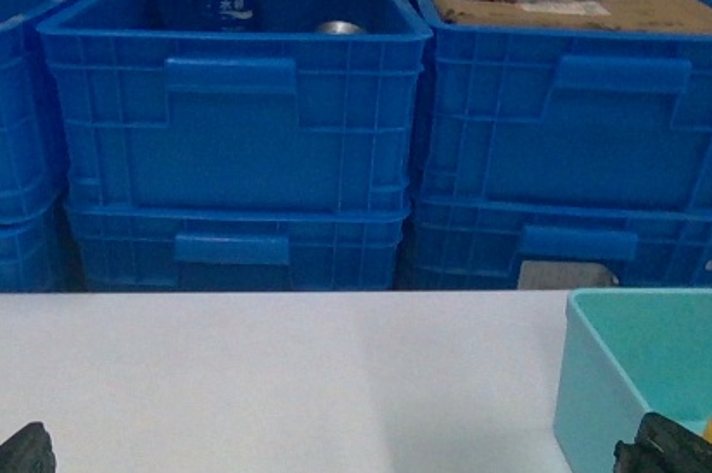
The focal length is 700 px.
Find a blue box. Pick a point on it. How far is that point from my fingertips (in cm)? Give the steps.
Where the fingertips would meet: at (345, 432), depth ≈ 10.0 cm
Blue box: at (286, 118), depth ≈ 57.8 cm
Ahead = object depth - fingertip depth = 57.8 - 10.0 = 47.8 cm
Right of the fingertips ≈ -0.8 cm
Down from the fingertips ≈ -15.2 cm
Straight-line distance = √(ahead² + right² + down²) = √(47.8² + (-0.8)² + (-15.2)²) = 50.2 cm
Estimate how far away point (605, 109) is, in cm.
60.1
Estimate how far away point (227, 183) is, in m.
0.613
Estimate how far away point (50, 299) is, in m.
0.591
